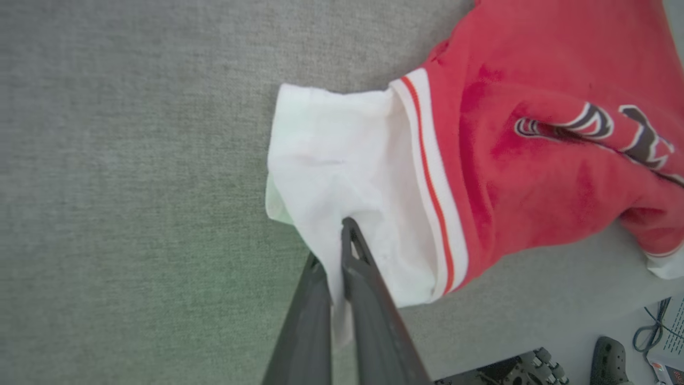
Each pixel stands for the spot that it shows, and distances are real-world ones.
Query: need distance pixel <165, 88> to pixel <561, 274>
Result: About 25.7 cm, straight-line.
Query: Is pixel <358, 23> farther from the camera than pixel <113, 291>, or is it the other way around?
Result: Pixel <358, 23> is farther.
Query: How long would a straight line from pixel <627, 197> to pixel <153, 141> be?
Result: Just about 27.5 cm.
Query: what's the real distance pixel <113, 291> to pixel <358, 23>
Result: Approximately 15.7 cm.
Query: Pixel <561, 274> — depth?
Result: Roughly 17.9 cm from the viewpoint.
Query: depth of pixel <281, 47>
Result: Maybe 11.3 cm.
